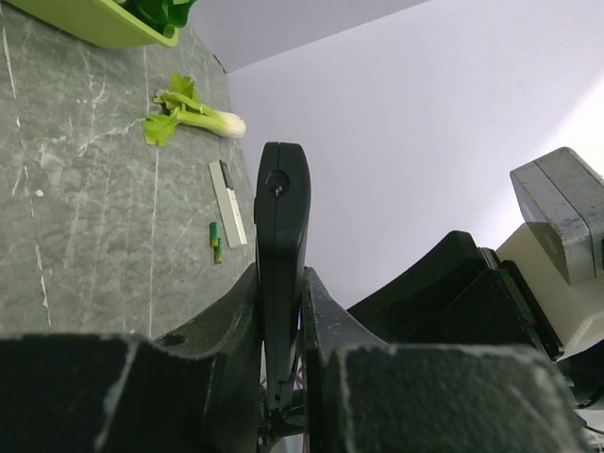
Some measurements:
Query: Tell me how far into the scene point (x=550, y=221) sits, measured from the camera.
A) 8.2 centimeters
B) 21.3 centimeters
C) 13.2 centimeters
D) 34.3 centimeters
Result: C
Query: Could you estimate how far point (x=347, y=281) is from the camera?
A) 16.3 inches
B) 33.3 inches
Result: B
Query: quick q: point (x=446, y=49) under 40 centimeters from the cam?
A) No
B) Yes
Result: A
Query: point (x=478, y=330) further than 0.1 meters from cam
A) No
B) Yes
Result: B
